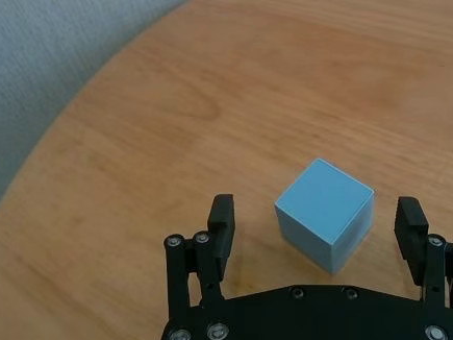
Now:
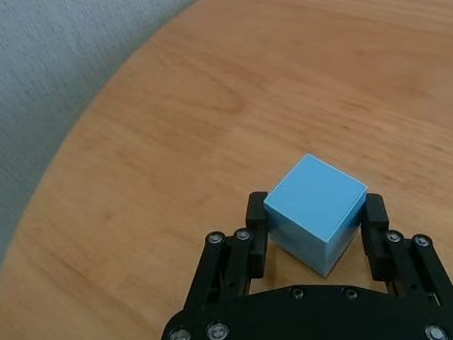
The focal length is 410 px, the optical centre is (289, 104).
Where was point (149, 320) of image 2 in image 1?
[113, 326]
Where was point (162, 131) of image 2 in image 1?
[136, 137]
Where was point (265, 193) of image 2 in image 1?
[231, 200]
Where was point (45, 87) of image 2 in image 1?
[21, 89]
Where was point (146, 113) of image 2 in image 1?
[121, 118]
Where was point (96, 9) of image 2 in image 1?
[75, 14]
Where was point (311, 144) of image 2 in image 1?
[283, 152]
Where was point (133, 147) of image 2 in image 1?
[106, 152]
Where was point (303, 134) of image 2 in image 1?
[275, 142]
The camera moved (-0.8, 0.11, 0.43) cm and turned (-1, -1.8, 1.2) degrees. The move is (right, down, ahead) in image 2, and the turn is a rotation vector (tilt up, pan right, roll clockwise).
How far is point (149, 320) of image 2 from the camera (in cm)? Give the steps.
Same point in image 1: (113, 326)
Lens distortion: small
With the camera's turn undone = (113, 326) rotated by (1, 1.8, -1.2) degrees = (134, 318)
Disparity in x = 134 - 149 = -15 px
Pixels from centre = 134 - 289 = -155 px
Depth = (focal length × move right - pixels from centre × move ahead) / disparity = (410 × (-0.8) - (-155) × 0.43) / (-15) = (-328 - (-66.65)) / (-15) = -261.35 / (-15) = 17.4 cm
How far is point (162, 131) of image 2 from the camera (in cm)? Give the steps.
Same point in image 1: (136, 137)
Lens distortion: small
With the camera's turn undone = (136, 137) rotated by (1, 1.8, -1.2) degrees = (151, 133)
Disparity in x = 151 - 162 = -11 px
Pixels from centre = 151 - 289 = -138 px
Depth = (focal length × move right - pixels from centre × move ahead) / disparity = (410 × (-0.8) - (-138) × 0.43) / (-11) = (-328 - (-59.34)) / (-11) = -268.66 / (-11) = 24.4 cm
